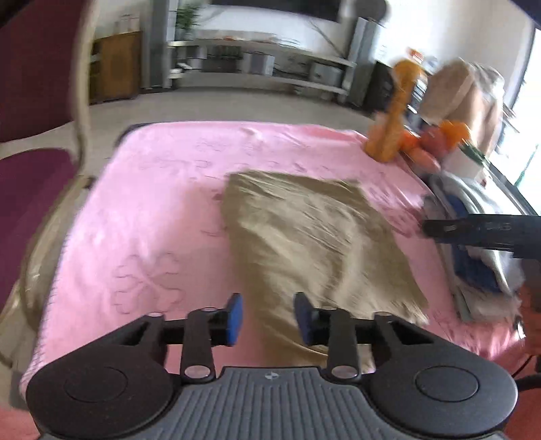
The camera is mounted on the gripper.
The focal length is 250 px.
From the camera, how far is the orange giraffe toy located at column 395, row 112? Answer in a sentence.
From the lens, the orange giraffe toy located at column 395, row 112 is about 16.8 in away.
Measure how much further back the spot at column 242, row 50 is relative to the khaki garment located at column 314, row 237. Answer in a sentence.
The difference in camera distance, the spot at column 242, row 50 minus the khaki garment located at column 314, row 237, is 56.4 in.
Check if the spot at column 334, row 355 is closer to camera than the pink cloth located at column 142, row 210.
yes
Quick one: depth of the spot at column 193, row 240? Answer in a sentence.
The range from the camera to the spot at column 193, row 240 is 11.2 in.
The spot at column 382, row 293 — depth? Answer in a sentence.
Measured from the camera, the spot at column 382, row 293 is 9.3 in away.
distance camera the spot at column 437, row 314
Answer in a sentence.
The estimated depth of the spot at column 437, row 314 from the camera is 10.4 in.
What is the distance between the camera and the spot at column 396, row 250? Answer in a sentence.
The camera sees the spot at column 396, row 250 at a depth of 11.1 in.
